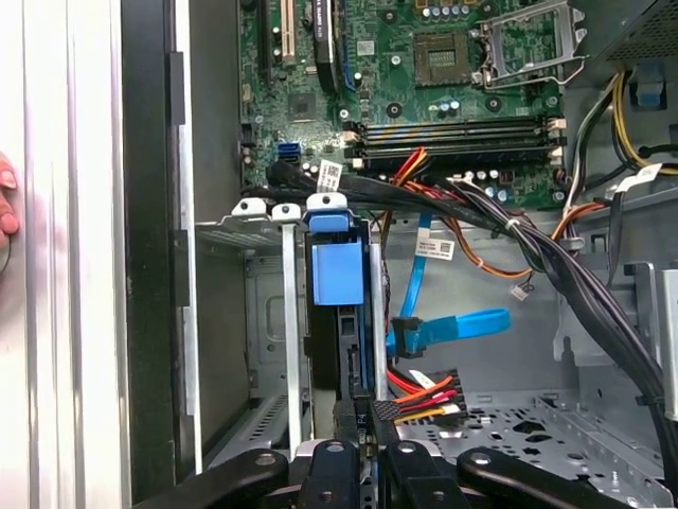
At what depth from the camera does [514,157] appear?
0.300m

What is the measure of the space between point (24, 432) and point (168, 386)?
0.944ft

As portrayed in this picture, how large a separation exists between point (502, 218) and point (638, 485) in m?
0.146

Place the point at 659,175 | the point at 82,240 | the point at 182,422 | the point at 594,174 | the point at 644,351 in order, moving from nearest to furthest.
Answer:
the point at 182,422
the point at 644,351
the point at 659,175
the point at 594,174
the point at 82,240

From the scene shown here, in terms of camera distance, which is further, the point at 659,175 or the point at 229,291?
the point at 229,291

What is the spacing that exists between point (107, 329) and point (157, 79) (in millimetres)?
253

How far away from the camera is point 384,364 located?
18.8 centimetres

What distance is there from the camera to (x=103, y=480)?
0.346 m

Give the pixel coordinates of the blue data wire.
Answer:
[450,328]

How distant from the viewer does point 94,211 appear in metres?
0.356

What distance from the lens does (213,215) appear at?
0.230m

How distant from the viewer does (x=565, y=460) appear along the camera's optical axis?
0.225 m

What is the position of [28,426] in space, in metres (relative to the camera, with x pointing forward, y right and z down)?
(0.352, -0.261, 0.142)

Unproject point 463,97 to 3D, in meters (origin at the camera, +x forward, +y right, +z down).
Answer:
(0.319, 0.097, -0.124)

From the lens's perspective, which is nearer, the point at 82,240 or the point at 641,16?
the point at 641,16

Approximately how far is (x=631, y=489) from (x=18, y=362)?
0.440m

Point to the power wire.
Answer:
[424, 393]

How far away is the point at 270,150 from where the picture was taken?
326mm

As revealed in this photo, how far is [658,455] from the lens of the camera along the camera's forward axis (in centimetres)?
22.2
